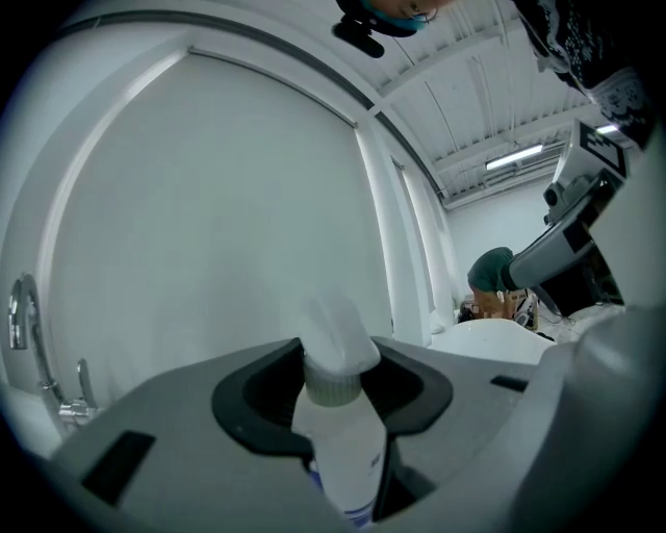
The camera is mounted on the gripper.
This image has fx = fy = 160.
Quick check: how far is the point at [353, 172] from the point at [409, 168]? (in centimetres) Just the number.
150.0
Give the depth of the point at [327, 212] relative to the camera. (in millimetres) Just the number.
777
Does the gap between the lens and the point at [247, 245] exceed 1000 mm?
No
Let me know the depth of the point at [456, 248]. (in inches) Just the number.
136.9
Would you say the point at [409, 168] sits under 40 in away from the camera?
No
